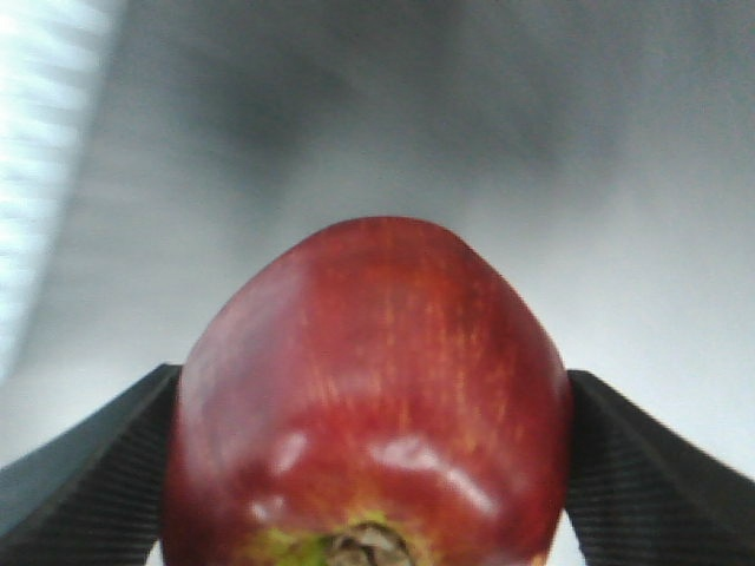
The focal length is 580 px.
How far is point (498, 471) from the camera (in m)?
0.085
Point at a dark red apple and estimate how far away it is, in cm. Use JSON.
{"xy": [373, 413], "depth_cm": 8.3}
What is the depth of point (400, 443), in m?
0.082
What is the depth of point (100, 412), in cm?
9.5
